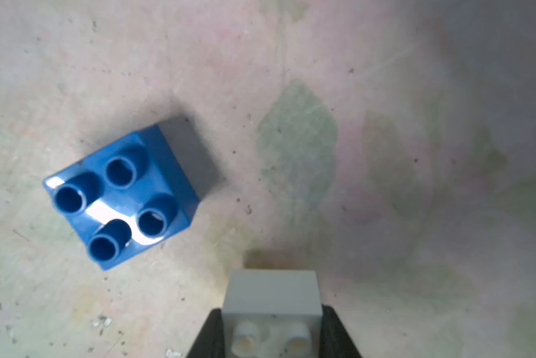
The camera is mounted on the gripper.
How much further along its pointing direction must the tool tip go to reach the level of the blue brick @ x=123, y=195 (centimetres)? about 0.8 cm
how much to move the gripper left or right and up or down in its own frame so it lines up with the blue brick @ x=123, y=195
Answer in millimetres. left by 44 mm; up by 41 mm
